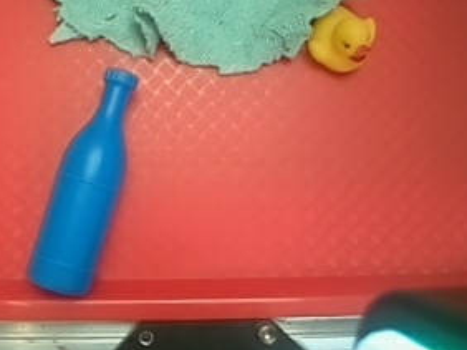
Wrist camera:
If the photo were mistakenly rotated 180 degrees and then flipped top-to-bottom, which side of centre would the yellow duck be on, left or right?
[A] right
[B] left
-> B
To drag the yellow duck away from the blue bottle at [85, 193], should I pull it rightward in the picture?
[A] yes
[B] no
-> A
To move the blue bottle at [85, 193] away from the middle of the image, do I slide it left or right?
[A] left
[B] right
-> A
